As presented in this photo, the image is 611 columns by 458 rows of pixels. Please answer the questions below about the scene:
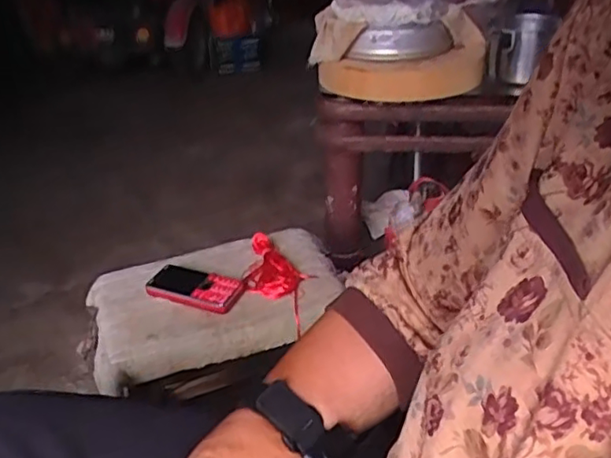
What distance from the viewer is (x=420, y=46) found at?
3.118 ft

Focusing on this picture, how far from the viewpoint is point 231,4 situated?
2310mm

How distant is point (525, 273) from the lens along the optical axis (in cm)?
23.4

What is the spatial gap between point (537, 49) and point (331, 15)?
341mm

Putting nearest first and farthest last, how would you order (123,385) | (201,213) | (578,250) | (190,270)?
(578,250) → (123,385) → (190,270) → (201,213)

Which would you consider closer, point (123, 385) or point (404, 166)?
point (123, 385)

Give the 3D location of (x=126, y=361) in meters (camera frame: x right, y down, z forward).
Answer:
(-0.206, 0.153, 0.692)

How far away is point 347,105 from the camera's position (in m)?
0.98

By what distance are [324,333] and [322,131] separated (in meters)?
0.68

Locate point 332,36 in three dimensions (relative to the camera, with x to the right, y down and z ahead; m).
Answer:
(0.044, -0.311, 0.968)

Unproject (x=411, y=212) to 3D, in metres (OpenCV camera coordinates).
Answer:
(0.161, -0.024, 0.910)

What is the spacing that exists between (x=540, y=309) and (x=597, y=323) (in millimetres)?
27

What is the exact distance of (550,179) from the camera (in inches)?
9.53

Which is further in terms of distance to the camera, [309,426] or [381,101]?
[381,101]

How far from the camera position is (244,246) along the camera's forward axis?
0.87 m

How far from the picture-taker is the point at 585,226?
217 mm

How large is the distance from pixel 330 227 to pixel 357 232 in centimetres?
6.2

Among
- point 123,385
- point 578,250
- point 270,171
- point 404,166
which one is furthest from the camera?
point 270,171

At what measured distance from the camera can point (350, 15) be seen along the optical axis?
38.11 inches

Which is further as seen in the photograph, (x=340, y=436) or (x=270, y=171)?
(x=270, y=171)

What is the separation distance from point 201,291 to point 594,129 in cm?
58.4

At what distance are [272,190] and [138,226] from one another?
395 millimetres

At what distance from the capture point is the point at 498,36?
3.151ft
